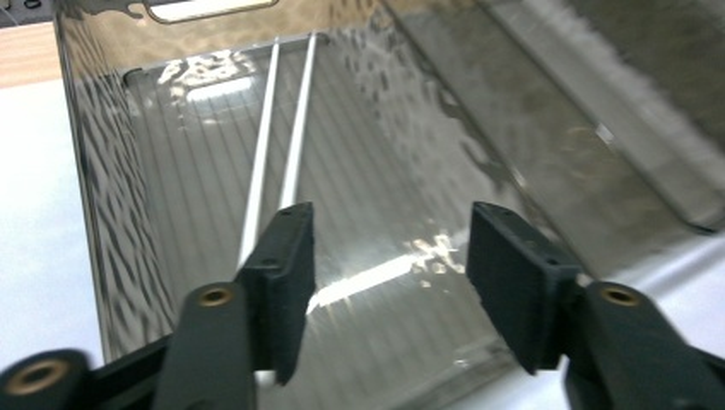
Measured from the camera, is pixel <123, 36> farther than pixel <546, 77>? (Y/N) Y
Give the depth of pixel <525, 383> relative to the camera. Maybe 18.4 centimeters.
I need to know which is nearer the camera, pixel <45, 36> or pixel <498, 127>. Should be pixel <498, 127>.
Tell me if pixel <481, 67> is nearer to the camera than 30 centimeters. (Y/N) Y
Report the depth value at pixel <650, 269>. Its depth is about 22.5 centimeters.
